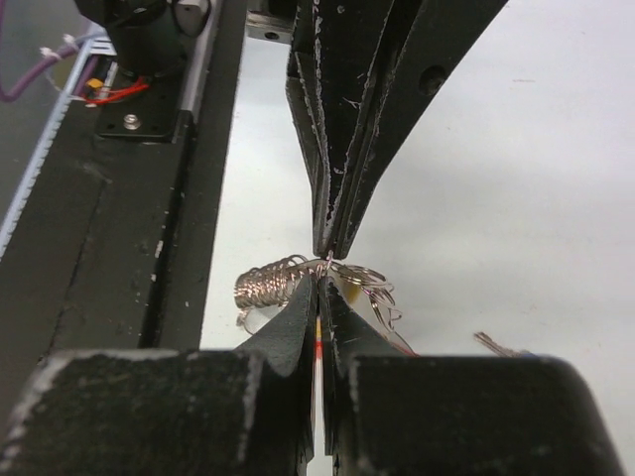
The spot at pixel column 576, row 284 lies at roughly 31.4cm from the camera.
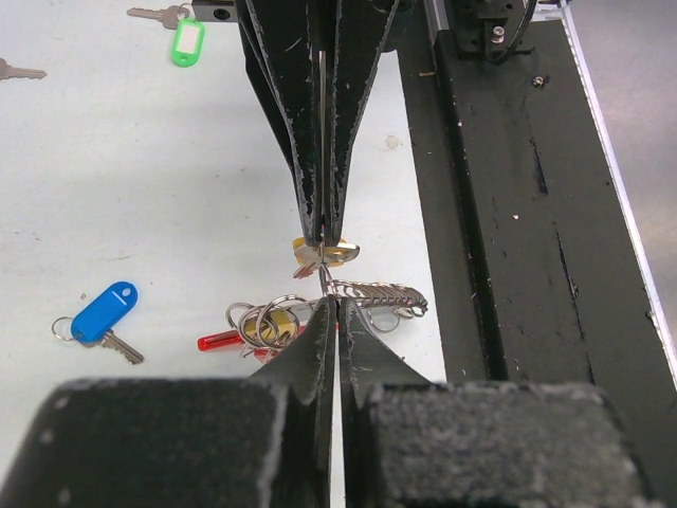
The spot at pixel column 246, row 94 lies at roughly 34.2cm from the camera.
